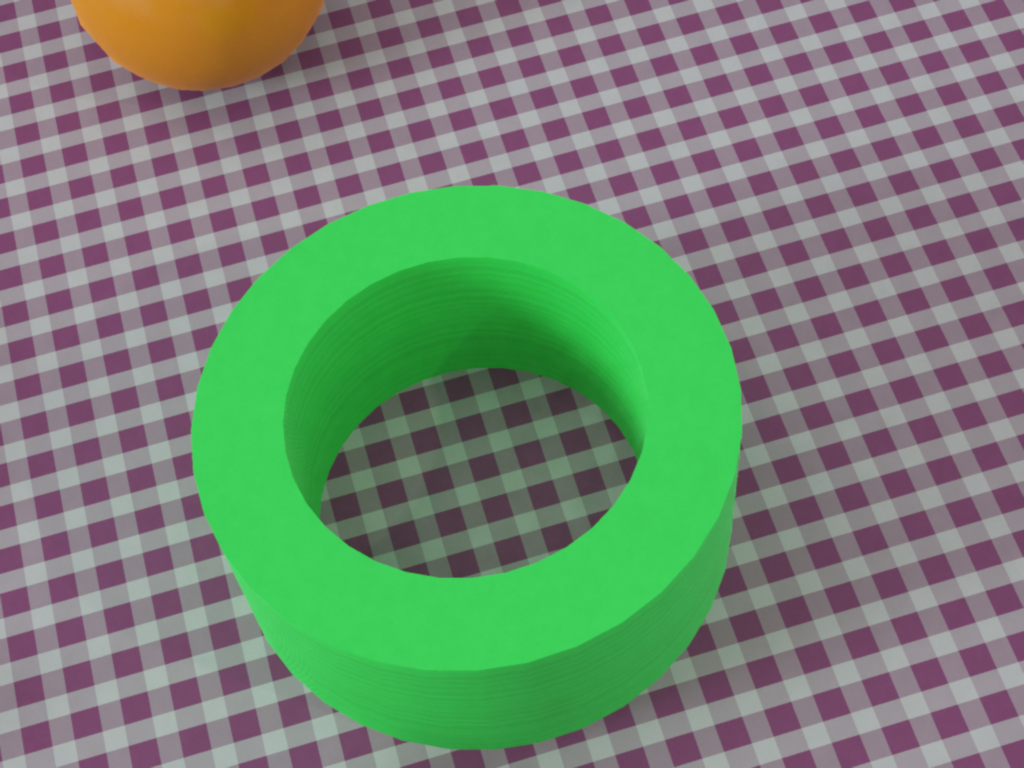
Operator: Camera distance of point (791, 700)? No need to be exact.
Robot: 381 mm
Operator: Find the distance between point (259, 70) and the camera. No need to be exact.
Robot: 454 mm
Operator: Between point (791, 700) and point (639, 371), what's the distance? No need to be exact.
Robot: 79 mm
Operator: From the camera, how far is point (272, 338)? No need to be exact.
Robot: 378 mm
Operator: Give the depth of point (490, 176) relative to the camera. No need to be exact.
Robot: 456 mm
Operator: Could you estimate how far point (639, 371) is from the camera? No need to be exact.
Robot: 373 mm
